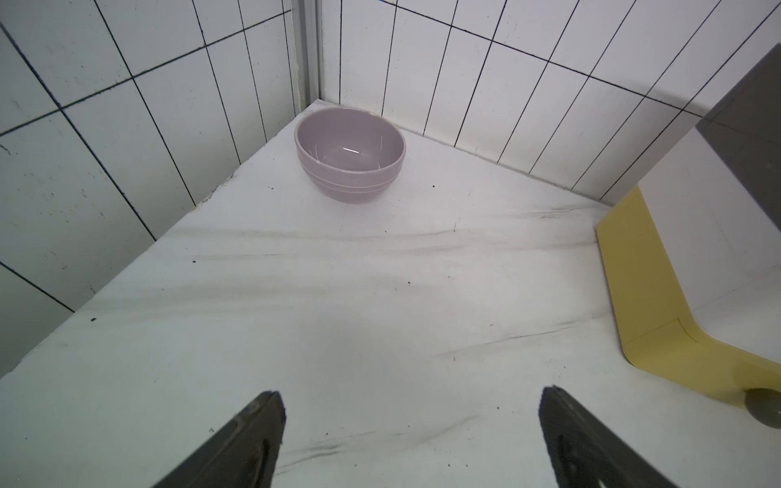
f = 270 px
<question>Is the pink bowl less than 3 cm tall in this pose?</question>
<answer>No.</answer>
